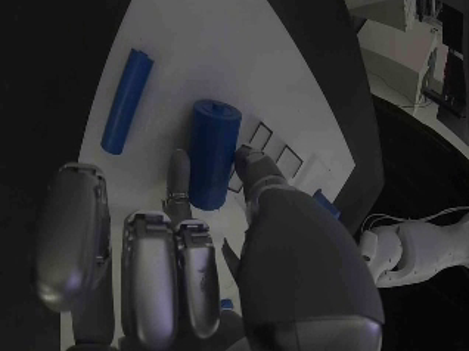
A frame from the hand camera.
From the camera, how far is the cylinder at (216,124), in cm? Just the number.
11.5
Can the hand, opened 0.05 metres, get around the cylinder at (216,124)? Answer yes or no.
Yes
